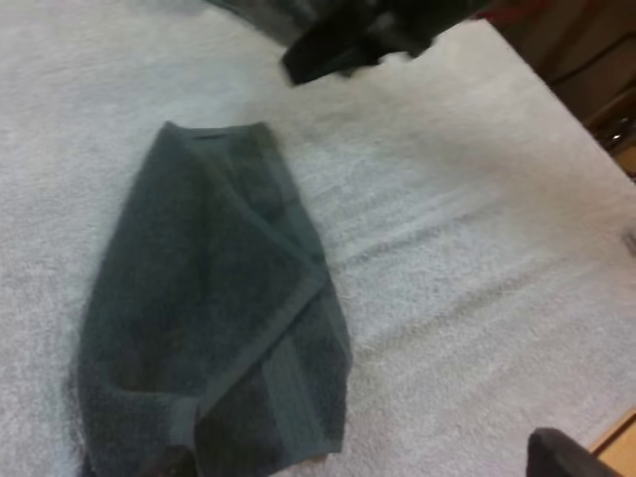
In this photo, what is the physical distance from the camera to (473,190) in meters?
0.534

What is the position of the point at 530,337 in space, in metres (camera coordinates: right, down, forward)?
(0.156, 0.069, 0.478)

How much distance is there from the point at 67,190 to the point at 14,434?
15.9 centimetres

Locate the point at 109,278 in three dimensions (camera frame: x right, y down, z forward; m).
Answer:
(-0.139, 0.018, 0.380)

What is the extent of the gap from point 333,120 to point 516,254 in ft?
0.627

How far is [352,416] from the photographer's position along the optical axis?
38.6 cm

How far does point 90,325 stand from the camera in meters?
0.361

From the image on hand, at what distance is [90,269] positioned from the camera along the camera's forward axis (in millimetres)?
381

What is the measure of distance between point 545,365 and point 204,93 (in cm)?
34.3

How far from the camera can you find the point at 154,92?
467 millimetres

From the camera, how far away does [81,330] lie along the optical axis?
36.0 centimetres

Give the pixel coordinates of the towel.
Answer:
[219, 299]

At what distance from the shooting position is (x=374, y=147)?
518 mm

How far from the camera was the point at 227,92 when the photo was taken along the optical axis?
499 millimetres

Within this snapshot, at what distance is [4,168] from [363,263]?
0.248 m
